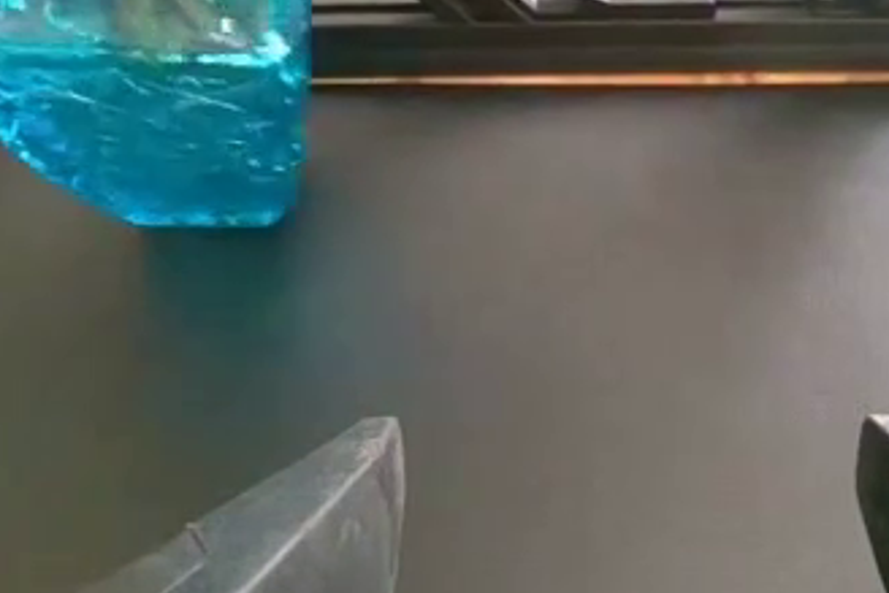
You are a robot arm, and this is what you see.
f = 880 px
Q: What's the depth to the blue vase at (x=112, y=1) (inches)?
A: 7.0
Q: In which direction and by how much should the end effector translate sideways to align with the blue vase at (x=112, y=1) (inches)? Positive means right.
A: -4.1
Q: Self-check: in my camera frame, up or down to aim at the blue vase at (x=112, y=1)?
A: up
